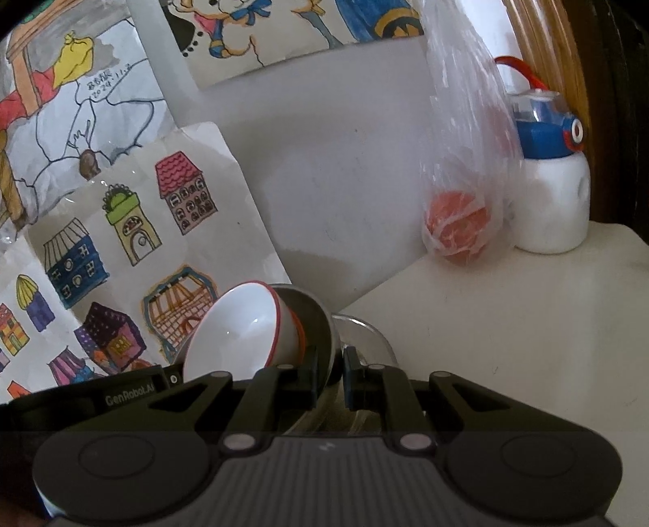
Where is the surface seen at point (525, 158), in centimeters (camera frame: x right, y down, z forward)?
(17.3, -10.8, 20.6)

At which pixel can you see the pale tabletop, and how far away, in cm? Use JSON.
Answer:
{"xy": [507, 324], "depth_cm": 21.1}

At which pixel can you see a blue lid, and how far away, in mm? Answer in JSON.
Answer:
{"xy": [542, 140], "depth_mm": 187}

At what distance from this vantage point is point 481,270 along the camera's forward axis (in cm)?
27.2

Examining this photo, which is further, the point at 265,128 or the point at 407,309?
the point at 407,309

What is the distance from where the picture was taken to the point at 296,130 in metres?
0.232

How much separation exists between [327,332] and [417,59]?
0.973ft

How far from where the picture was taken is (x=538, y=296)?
21.7cm

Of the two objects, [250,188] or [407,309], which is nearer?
[250,188]

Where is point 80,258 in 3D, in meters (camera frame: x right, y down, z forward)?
(-0.205, -0.019, 0.186)

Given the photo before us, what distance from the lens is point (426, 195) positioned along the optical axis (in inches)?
11.06

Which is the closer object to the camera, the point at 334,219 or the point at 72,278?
the point at 72,278

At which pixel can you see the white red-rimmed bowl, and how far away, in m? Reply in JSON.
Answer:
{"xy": [239, 328], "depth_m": 0.183}

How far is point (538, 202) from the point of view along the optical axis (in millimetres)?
217

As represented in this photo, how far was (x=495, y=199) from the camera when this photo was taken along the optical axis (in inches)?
8.83

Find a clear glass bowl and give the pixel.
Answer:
(365,337)

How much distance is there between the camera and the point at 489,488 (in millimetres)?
37

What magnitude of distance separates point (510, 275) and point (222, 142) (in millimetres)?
277

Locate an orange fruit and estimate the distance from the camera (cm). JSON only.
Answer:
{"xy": [458, 227], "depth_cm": 25.4}

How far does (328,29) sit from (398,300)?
27.1cm

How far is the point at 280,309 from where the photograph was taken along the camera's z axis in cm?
14.2

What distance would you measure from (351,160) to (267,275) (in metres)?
0.131
